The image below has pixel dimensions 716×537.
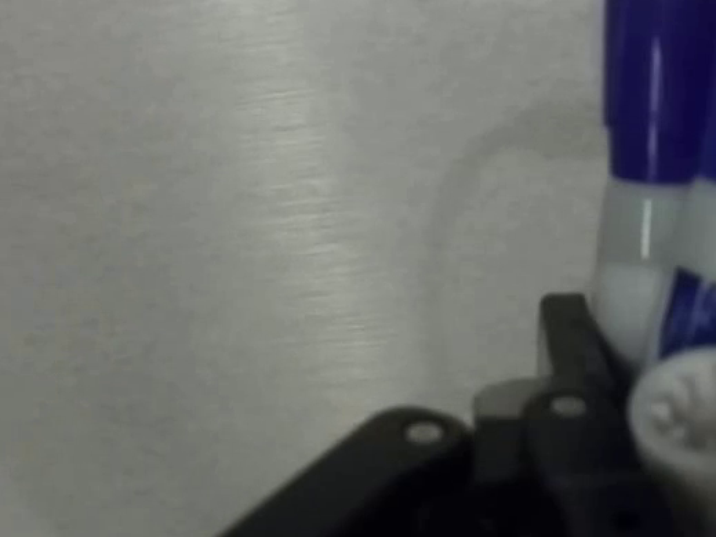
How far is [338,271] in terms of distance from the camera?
28.1cm

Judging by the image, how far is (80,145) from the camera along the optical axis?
27.6 cm

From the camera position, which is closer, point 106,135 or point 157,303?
point 106,135

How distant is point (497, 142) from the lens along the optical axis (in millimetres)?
254

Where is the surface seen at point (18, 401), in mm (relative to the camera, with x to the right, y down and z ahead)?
(-102, 40, 322)

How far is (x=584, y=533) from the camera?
95 mm

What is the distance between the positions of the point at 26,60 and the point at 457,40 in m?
0.111

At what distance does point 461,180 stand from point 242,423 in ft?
0.348

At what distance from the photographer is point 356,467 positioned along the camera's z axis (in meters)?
0.115

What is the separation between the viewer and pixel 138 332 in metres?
0.303

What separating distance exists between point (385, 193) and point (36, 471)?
15.4cm

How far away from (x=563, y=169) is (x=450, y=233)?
0.116ft

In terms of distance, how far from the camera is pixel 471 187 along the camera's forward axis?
0.261 metres

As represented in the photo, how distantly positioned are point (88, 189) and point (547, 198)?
0.405ft

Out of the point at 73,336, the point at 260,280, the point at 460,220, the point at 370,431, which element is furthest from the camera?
the point at 73,336

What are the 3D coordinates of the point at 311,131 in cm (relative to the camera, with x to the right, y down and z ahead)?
(-1.2, -3.5, 26.2)

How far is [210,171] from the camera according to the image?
0.273 m

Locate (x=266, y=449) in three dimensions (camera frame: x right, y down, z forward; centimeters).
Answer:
(-2.7, 5.5, 31.6)

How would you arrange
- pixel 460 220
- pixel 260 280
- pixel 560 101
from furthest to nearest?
pixel 260 280, pixel 460 220, pixel 560 101

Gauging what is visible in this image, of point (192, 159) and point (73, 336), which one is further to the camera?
point (73, 336)

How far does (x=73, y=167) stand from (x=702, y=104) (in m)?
0.188

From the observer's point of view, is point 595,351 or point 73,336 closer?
point 595,351

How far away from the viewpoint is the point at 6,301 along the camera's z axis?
1.000 ft
